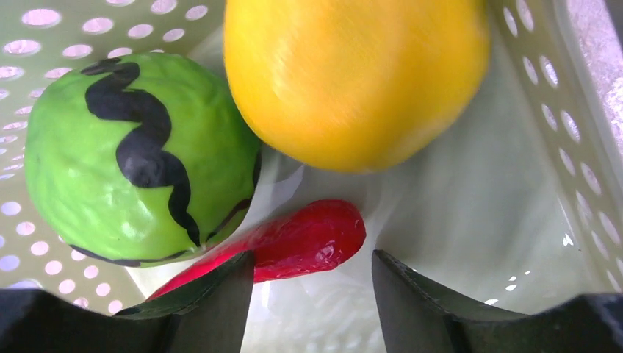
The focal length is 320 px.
Q: How far is the red pepper from the end effector fingertips? [cm]
A: 2.0 centimetres
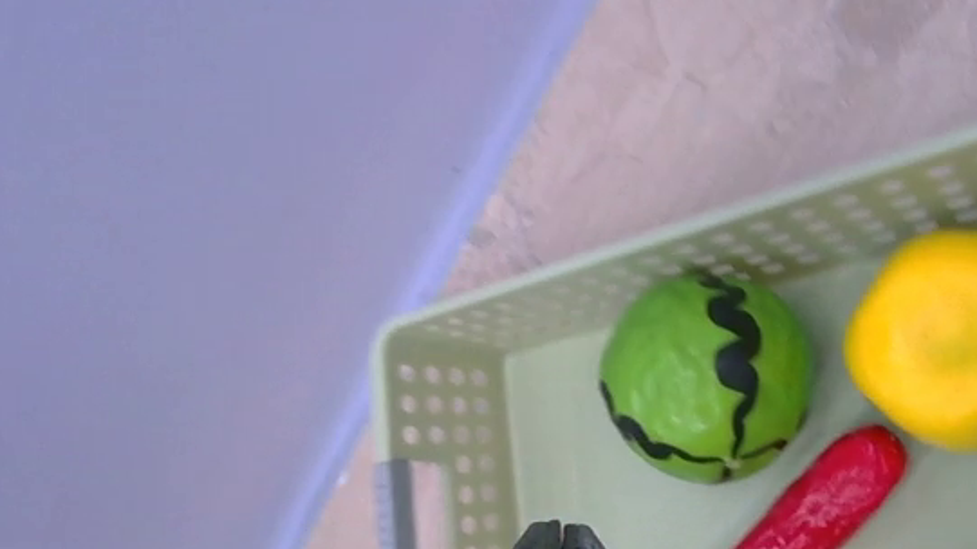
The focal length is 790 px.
Q: How far is the red pepper from the end effector fingertips? [cm]
A: 17.5 centimetres
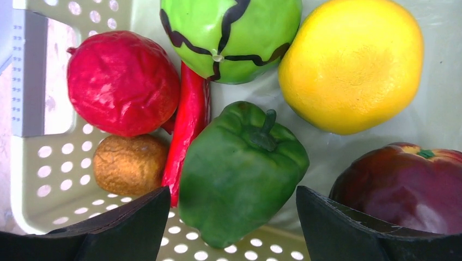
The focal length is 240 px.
Q: How far is the basket at (58, 198) from the end effector fingertips? [cm]
A: 13.7 centimetres
